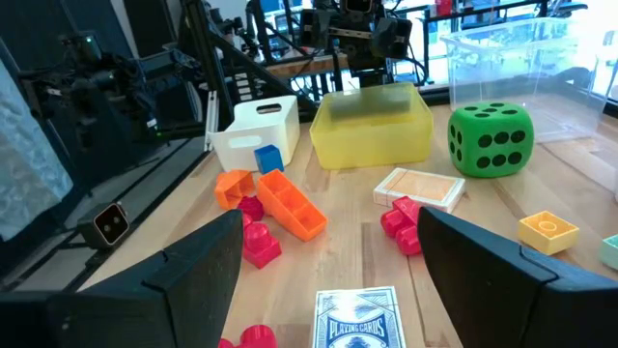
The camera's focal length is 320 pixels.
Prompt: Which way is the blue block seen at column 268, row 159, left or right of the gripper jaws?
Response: left

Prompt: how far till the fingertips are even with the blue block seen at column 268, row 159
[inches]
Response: 13.7 in

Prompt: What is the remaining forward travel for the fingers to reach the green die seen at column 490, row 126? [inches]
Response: 10.8 in

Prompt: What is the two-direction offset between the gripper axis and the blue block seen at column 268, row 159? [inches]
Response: 2.7 in to the left and 3.6 in down

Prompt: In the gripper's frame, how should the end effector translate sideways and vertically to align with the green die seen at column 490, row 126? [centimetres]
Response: 20.7 cm to the right and 2.5 cm down

